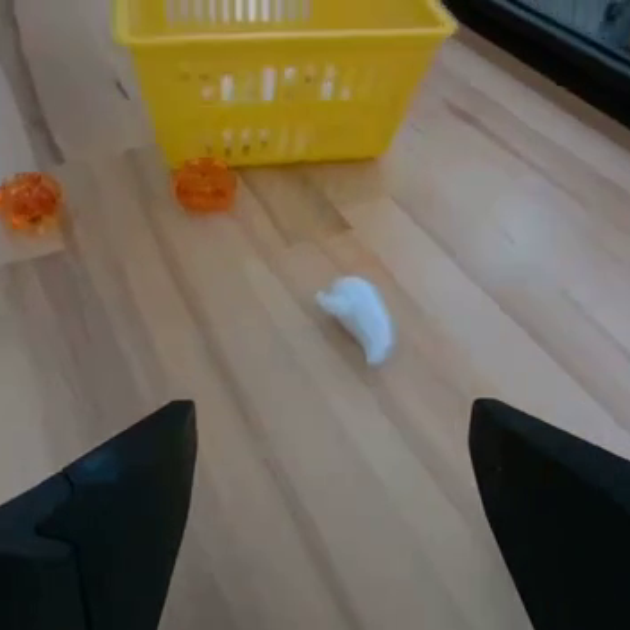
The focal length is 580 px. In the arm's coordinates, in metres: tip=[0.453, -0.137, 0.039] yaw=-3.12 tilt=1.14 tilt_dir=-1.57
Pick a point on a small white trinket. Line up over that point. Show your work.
Small white trinket: pixel (351, 301)
Spot straight below the gripper: (314, 521)
Error right in the image ≈ 0.011 m
Error up in the image ≈ 0.062 m
Image right, in the arm's axes = (cos(yaw), sin(yaw)) = (cos(-3.12), sin(-3.12)) = (-1.000, -0.022)
Image up, in the arm's axes = (-sin(yaw), cos(yaw)) = (0.022, -1.000)
Move = error right * image right + error up * image up = 0.011 * (-1.000, -0.022) + 0.062 * (0.022, -1.000) = (-0.010, -0.062) m
Goal = tip + move = (0.453, -0.137) + (-0.010, -0.062) = (0.443, -0.199) m
Distance to move = sqrt((-0.010)^2 + (-0.062)^2) = 0.063 m
Lined up before the move (within 0.02 m)? 0.063 >= 0.02, so no
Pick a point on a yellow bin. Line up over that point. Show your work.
Yellow bin: pixel (280, 79)
Spot straight below the gripper: (314, 521)
Error right in the image ≈ -0.011 m
Error up in the image ≈ 0.134 m
Image right, in the arm's axes = (cos(yaw), sin(yaw)) = (cos(-3.12), sin(-3.12)) = (-1.000, -0.022)
Image up, in the arm's axes = (-sin(yaw), cos(yaw)) = (0.022, -1.000)
Move = error right * image right + error up * image up = -0.011 * (-1.000, -0.022) + 0.134 * (0.022, -1.000) = (0.014, -0.134) m
Goal = tip + move = (0.453, -0.137) + (0.014, -0.134) = (0.467, -0.271) m
Distance to move = sqrt(0.014^2 + (-0.134)^2) = 0.135 m
Lined up before the move (within 0.02 m)? 0.135 >= 0.02, so no
